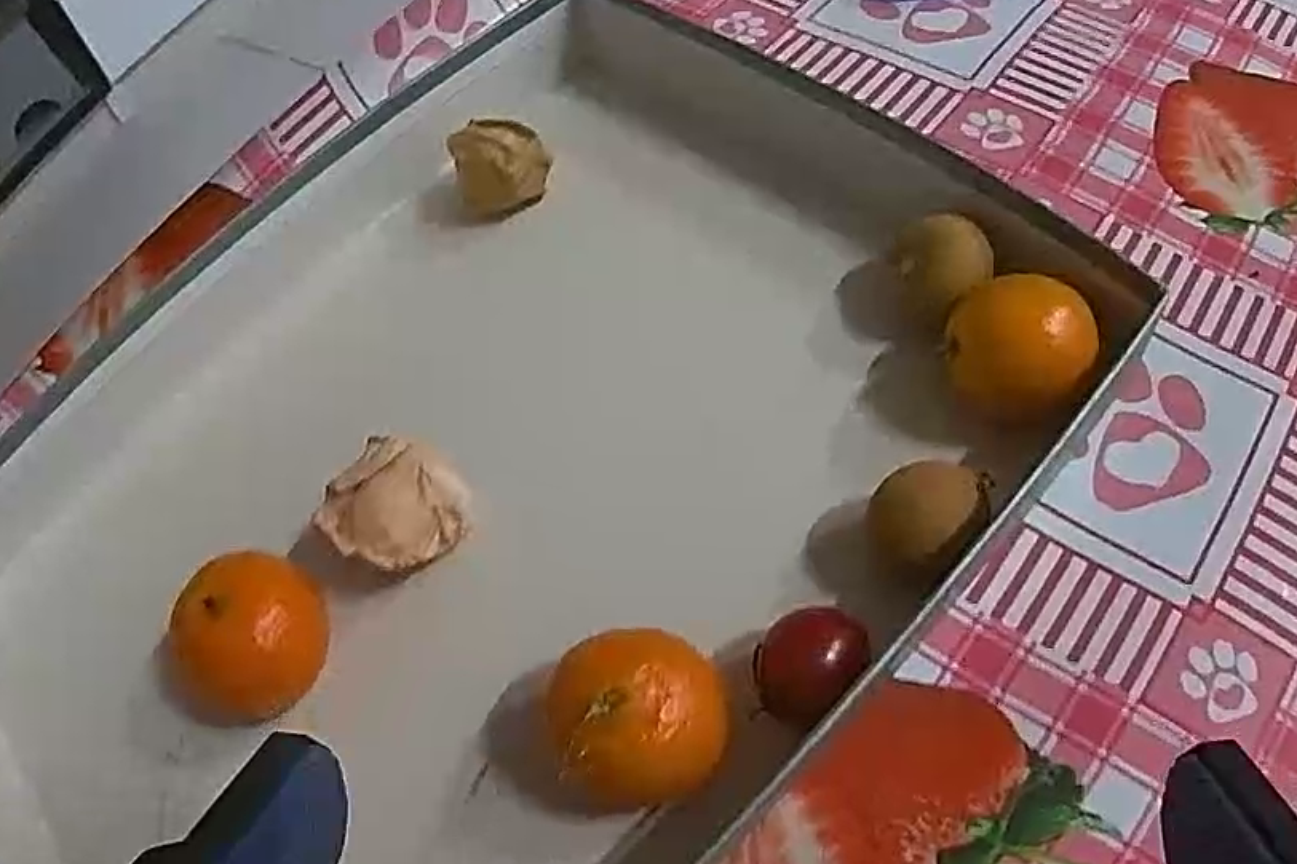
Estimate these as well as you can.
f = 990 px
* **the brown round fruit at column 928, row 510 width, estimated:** 21 mm
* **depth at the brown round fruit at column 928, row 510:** 194 mm
